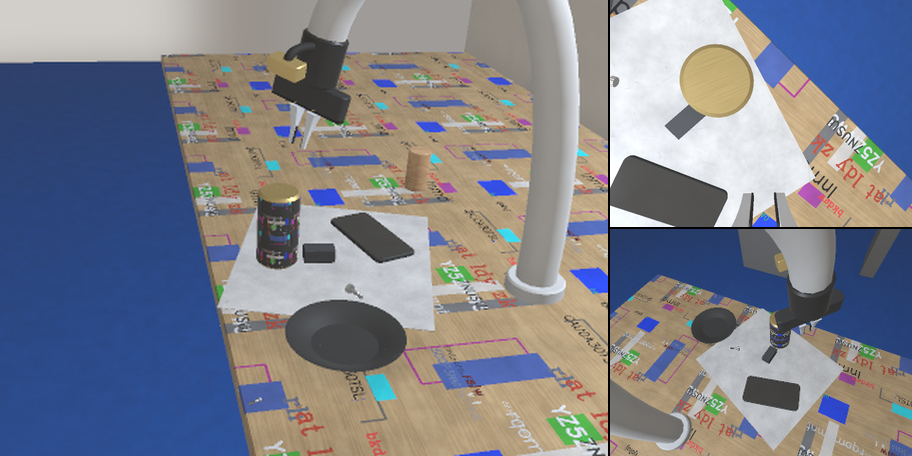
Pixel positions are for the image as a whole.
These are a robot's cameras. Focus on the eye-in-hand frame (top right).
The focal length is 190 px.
**Question:** What distance is the spot at pixel (860, 123) from the camera at? A rough figure will do.
**Answer:** ~1.36 m.

**Question:** Under 0.19 m from the camera, the phone seen at (665, 194)?
**Answer:** Nope.

**Question:** Estimate how far from the lens the block seen at (683, 122) is. A rough figure will do.
**Answer:** ~0.26 m.

**Question:** how far apart the block seen at (683, 122) and the can seen at (716, 80)
A rough figure will do.
**Answer:** ~0.12 m.

**Question:** Checking: how far is the can seen at (716, 80) from my camera right now? A rough figure will do.
**Answer:** ~0.17 m.

**Question:** how far past the spot at pixel (657, 106) is the spot at pixel (773, 26), depth-wise
A rough figure will do.
**Answer:** ~0.92 m.

